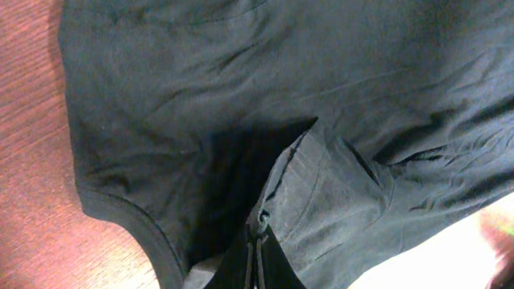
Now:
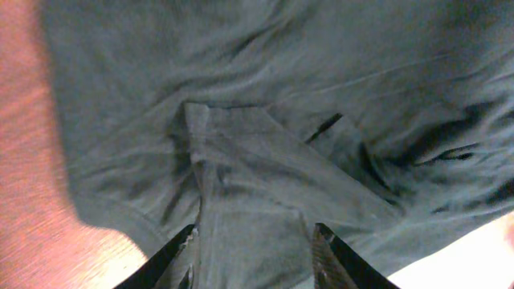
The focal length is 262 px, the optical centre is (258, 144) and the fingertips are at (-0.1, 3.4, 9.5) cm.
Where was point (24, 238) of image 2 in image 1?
[34, 230]
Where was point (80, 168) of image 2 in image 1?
[86, 167]
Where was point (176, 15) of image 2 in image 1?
[172, 35]
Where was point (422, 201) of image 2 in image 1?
[399, 198]
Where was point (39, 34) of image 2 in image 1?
[55, 51]
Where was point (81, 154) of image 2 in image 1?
[87, 154]
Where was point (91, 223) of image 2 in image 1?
[94, 217]
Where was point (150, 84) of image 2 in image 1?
[150, 93]
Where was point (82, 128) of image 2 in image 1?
[89, 131]
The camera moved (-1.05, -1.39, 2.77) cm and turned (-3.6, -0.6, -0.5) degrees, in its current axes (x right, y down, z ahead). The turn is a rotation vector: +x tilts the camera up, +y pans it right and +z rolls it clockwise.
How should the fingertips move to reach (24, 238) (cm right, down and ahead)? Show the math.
In image 1: (34, 230)
Lens distortion: small
With the camera's turn undone = (34, 230) rotated by (3.6, 0.6, 0.5) degrees = (42, 210)
Disparity in y = 210 - 238 = -28 px
Pixels from centre = 210 - 144 = 66 px
Depth = (focal length × move down - pixels from centre × move ahead) / disparity = (262 × (-1.39) - 66 × 2.77) / (-28) = (-364.18 - 182.82) / (-28) = -547 / (-28) = 19.5 cm
Right of the camera ≈ -17.7 cm
Down from the camera ≈ 7.0 cm
From the fingertips = (right, down, depth) - fingertips = (-17.7, 7.0, 19.5) - (-0.1, 3.4, 9.5) = (-17.6, 3.6, 10.0) cm
Would the fingertips close on that exact spot? no
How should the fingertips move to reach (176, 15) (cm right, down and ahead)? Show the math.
In image 1: (172, 35)
Lens distortion: small
With the camera's turn undone = (172, 35) rotated by (3.6, 0.6, 0.5) degrees = (174, 15)
Disparity in x = 174 - 176 = -2 px, too small to triangulate
Depth ≈ 18.0 cm
Right of the camera ≈ -5.7 cm
Down from the camera ≈ -9.0 cm
From the fingertips = (right, down, depth) - fingertips = (-5.7, -9.0, 18.0) - (-0.1, 3.4, 9.5) = (-5.6, -12.4, 8.5) cm
Would the fingertips close on that exact spot? no
